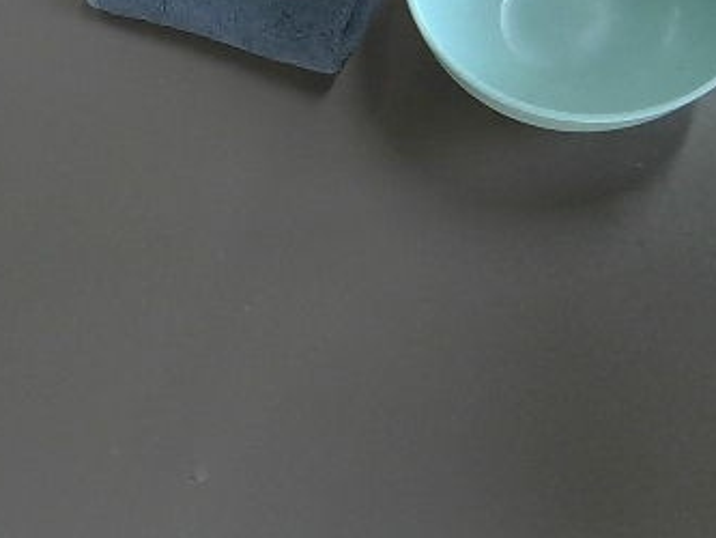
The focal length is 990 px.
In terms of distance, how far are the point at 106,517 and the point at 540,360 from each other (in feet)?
0.581

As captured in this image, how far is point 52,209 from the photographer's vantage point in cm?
41.6

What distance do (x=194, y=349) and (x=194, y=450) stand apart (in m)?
0.039

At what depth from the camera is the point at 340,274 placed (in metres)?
0.403

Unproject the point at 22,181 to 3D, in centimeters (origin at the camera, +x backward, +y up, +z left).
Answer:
(-42.0, 3.7, 14.6)

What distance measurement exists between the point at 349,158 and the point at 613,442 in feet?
0.485

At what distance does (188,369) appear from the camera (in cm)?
39.8

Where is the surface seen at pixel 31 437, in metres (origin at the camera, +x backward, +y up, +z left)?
(-0.395, -0.068, 0.131)

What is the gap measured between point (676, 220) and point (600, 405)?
78mm

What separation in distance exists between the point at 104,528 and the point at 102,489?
0.047 ft

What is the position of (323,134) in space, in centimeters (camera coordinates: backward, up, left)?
(-41.6, 5.6, 1.4)

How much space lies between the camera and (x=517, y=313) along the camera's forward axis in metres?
0.396

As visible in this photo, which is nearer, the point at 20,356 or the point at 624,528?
the point at 624,528

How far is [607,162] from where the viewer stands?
0.406m

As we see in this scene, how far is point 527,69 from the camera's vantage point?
404mm

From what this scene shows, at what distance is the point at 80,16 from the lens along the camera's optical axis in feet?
1.429

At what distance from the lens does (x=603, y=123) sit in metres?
0.357

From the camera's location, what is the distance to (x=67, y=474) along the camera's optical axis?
0.392m

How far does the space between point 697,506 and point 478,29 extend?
19.5 cm

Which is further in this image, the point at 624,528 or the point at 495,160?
the point at 495,160
